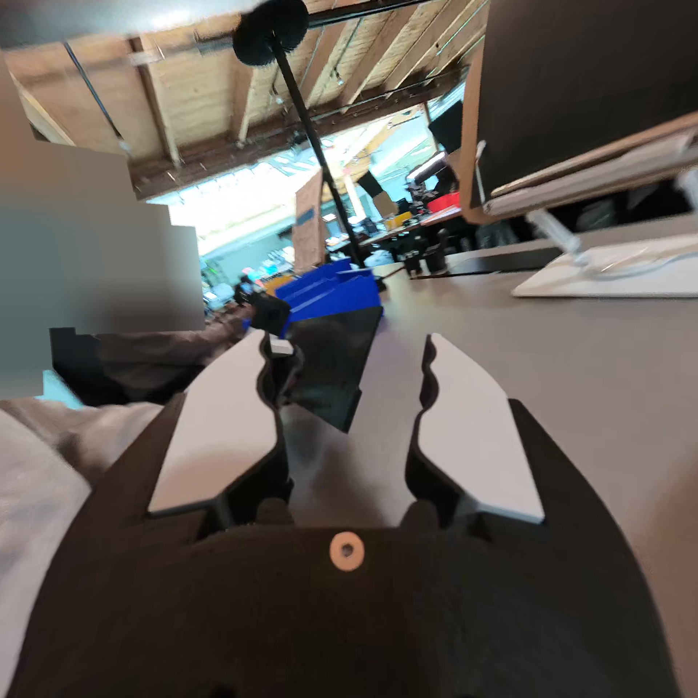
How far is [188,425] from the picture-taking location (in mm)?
79

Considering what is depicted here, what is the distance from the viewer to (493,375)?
0.308 m

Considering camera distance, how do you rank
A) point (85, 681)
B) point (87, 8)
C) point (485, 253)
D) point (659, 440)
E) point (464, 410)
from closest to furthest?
point (85, 681), point (464, 410), point (659, 440), point (485, 253), point (87, 8)

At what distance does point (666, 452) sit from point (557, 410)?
65 mm

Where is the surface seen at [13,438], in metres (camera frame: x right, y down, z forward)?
(-0.268, 0.072, 0.235)

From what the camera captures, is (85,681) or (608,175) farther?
(608,175)

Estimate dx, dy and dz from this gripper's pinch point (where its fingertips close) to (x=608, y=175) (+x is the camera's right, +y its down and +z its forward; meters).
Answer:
(0.247, -0.158, 0.132)

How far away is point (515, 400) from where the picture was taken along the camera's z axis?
0.297ft

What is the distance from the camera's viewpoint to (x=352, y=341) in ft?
0.583

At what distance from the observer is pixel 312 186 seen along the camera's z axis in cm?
139.5

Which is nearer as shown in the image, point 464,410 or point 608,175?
point 464,410

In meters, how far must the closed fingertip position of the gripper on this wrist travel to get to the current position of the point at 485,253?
0.729

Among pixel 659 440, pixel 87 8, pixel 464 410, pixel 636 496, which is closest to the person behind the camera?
pixel 464 410

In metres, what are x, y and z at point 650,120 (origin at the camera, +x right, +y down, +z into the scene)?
(0.262, -0.199, 0.255)

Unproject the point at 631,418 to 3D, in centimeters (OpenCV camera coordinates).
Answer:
(19.7, 4.9, 20.4)

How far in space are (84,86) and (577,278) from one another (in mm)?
5029

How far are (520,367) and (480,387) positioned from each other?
0.246m

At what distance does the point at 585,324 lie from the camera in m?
0.319

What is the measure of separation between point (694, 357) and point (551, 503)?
0.279 metres

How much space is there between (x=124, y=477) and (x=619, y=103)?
0.445 meters

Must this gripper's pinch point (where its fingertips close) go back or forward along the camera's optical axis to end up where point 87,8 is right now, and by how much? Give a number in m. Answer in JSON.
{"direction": "forward", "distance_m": 1.424}

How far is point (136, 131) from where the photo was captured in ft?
13.858

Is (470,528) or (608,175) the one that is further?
(608,175)

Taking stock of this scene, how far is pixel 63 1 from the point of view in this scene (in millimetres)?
1523

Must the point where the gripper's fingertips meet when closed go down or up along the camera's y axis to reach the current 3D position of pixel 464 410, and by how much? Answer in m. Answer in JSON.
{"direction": "down", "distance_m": 0.025}

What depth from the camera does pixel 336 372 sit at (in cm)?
17.9

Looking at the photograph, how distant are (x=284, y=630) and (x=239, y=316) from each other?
1259 millimetres
